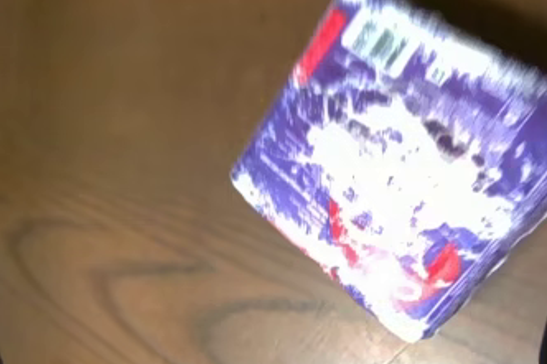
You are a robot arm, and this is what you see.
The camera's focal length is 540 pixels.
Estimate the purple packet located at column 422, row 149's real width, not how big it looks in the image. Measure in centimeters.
approx. 12.4 cm
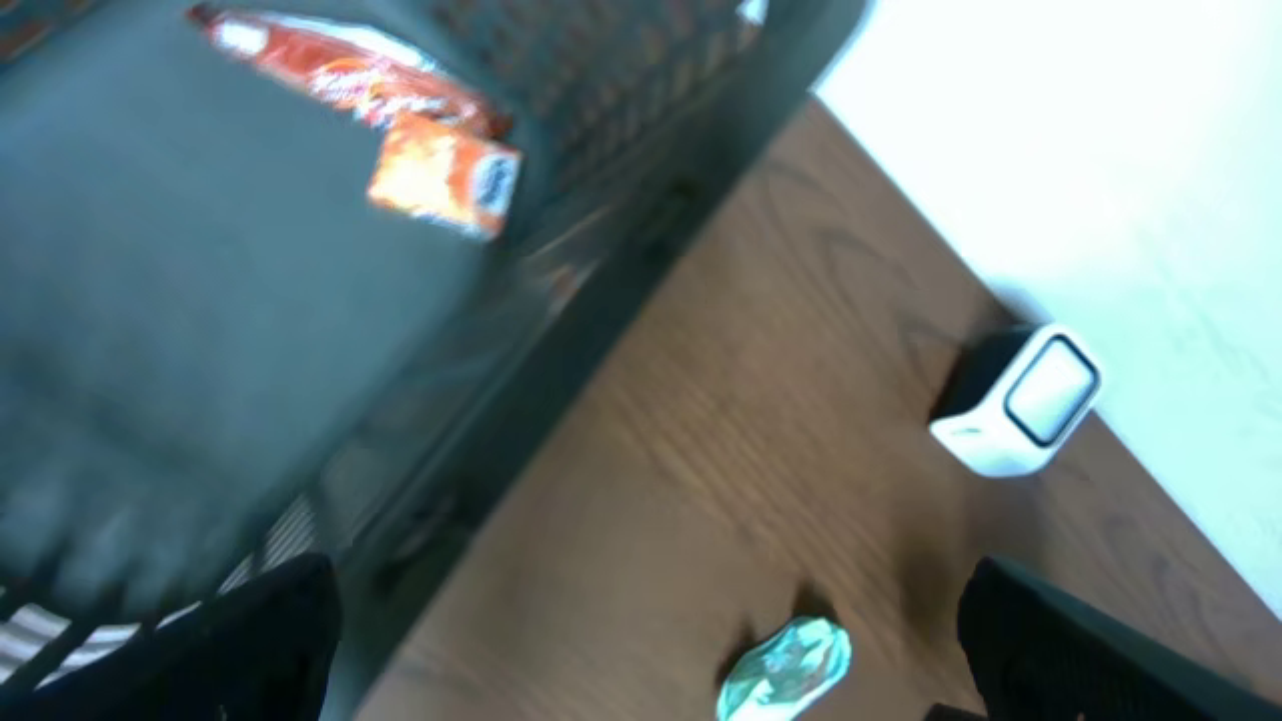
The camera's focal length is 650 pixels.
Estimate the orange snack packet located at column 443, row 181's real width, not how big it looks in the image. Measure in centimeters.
approx. 7.3 cm
